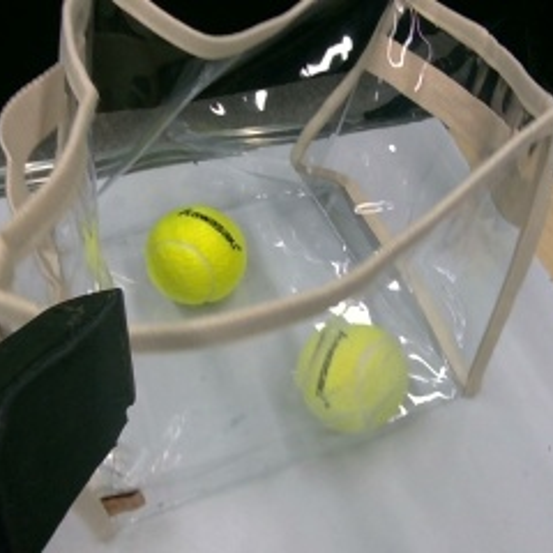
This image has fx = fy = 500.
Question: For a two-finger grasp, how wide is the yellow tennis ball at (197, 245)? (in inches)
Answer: 2.5in.

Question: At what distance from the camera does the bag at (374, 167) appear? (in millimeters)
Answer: 451mm.

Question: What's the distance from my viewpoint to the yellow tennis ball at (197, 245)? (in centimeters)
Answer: 32.1cm.

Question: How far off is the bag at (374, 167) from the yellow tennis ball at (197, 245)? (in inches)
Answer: 7.7in.

